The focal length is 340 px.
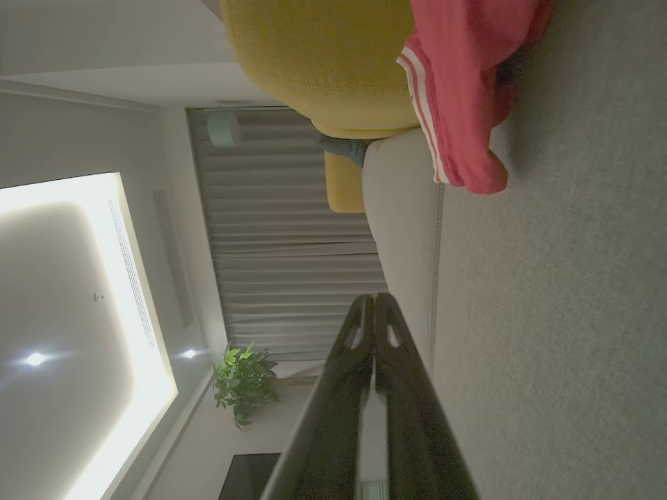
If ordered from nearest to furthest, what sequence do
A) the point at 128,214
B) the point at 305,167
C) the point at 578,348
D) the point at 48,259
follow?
the point at 578,348 < the point at 48,259 < the point at 128,214 < the point at 305,167

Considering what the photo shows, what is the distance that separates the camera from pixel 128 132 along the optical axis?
126.10 inches

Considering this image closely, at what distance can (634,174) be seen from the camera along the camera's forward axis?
12.3 centimetres

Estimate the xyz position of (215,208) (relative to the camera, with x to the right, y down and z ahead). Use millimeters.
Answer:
(-1297, -449, 3998)

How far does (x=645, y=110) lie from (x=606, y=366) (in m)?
0.106

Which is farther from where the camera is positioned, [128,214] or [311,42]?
[128,214]

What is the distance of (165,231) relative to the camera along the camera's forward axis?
373.1cm

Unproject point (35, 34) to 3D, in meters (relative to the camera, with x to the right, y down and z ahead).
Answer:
(-1.421, -1.029, 1.782)

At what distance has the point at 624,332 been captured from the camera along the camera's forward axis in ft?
0.416

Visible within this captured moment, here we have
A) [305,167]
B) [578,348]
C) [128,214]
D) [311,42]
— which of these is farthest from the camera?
[305,167]

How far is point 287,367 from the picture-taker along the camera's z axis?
430.5 centimetres

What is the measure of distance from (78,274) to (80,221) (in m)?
0.367

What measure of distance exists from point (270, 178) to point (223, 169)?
1.635 feet

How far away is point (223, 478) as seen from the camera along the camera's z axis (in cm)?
282.6

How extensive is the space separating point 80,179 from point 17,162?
416mm

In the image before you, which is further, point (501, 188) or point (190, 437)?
point (190, 437)

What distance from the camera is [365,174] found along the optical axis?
92.31 inches

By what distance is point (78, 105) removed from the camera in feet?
8.661

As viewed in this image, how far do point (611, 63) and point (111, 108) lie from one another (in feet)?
11.690

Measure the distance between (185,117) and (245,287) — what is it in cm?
190.1

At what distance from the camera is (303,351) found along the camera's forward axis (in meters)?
4.448

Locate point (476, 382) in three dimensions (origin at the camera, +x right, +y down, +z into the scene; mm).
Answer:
(123, 114, 277)

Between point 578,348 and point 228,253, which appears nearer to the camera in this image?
point 578,348
